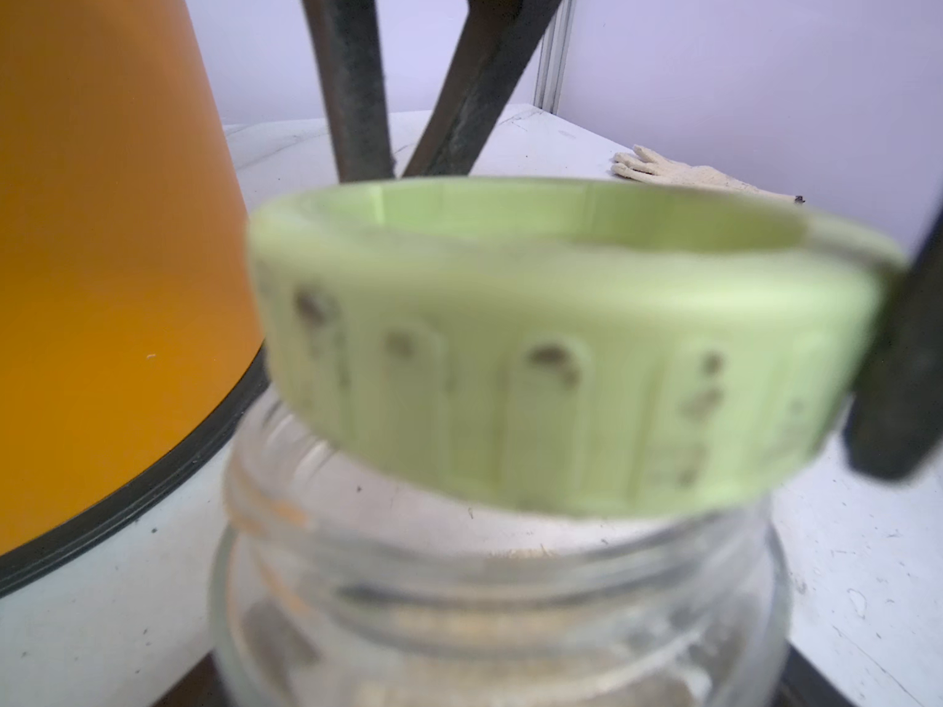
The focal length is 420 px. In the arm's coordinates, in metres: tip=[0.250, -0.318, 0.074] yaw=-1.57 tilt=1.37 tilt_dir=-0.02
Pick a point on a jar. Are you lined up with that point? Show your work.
Jar: pixel (469, 634)
Where the gripper would land if lowered straight down: (485, 680)
Gap right in the picture: about -0.008 m
Gap up in the picture: about -0.013 m (measured parallel to the ground, though from here the point appears above the landing spot)
Picture right, in the arm's axes = (cos(yaw), sin(yaw)) = (cos(-1.57), sin(-1.57)) = (0.001, -1.000)
Picture up, in the arm's axes = (-sin(yaw), cos(yaw)) = (1.000, 0.001)
Move = gap right * picture right + gap up * picture up = -0.008 * (0.001, -1.000) + (-0.013) * (1.000, 0.001) = (-0.013, 0.008) m
Goal = tip + move = (0.250, -0.318) + (-0.013, 0.008) = (0.237, -0.310) m
Distance to move = sqrt((-0.013)^2 + 0.008^2) = 0.015 m
Lined up (within 0.02 m)? 0.015 < 0.02, so yes
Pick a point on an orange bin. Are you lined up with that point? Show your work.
Orange bin: pixel (92, 326)
Where the gripper would land if lowered straight down: (485, 680)
Gap right in the picture: about -0.123 m
Gap up in the picture: about 0.056 m
Picture right, in the arm's axes = (cos(yaw), sin(yaw)) = (cos(-1.57), sin(-1.57)) = (0.001, -1.000)
Picture up, in the arm's axes = (-sin(yaw), cos(yaw)) = (1.000, 0.001)
Move = gap right * picture right + gap up * picture up = -0.123 * (0.001, -1.000) + 0.056 * (1.000, 0.001) = (0.056, 0.123) m
Goal = tip + move = (0.250, -0.318) + (0.056, 0.123) = (0.306, -0.195) m
Distance to move = sqrt(0.056^2 + 0.123^2) = 0.135 m
Lined up (within 0.02 m)? 0.135 >= 0.02, so no
